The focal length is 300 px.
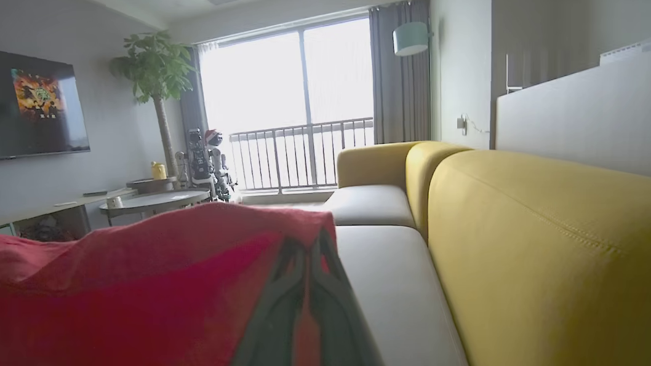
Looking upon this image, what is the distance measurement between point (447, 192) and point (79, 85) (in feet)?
9.839

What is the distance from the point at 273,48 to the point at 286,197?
1.726 meters

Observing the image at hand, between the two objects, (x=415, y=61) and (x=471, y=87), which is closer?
(x=471, y=87)

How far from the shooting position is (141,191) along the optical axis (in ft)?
8.378

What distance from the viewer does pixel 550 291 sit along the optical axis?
384 mm

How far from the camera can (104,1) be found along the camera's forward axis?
2.576m

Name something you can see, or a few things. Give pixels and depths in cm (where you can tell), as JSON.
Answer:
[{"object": "grey sofa seat", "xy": [395, 307], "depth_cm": 77.7}, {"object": "yellow backrest", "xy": [554, 259], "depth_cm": 39.1}, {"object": "garment", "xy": [94, 307]}, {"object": "round table", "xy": [154, 199], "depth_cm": 222.2}, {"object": "plant", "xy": [154, 74], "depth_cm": 285.9}]

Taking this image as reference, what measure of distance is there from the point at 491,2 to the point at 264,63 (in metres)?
2.604

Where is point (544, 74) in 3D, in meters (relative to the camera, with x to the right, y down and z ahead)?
(0.955, -0.477, 1.378)

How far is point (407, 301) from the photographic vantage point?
31.75 inches

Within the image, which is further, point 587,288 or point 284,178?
point 284,178

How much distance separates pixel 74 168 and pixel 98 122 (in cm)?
49.9

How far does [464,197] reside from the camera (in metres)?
0.836

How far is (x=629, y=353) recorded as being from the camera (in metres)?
0.301

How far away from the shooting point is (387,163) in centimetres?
246.7

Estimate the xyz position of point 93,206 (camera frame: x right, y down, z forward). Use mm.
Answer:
(-1729, 180, 2113)

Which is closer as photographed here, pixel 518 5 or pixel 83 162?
pixel 518 5

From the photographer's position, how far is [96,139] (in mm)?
2540
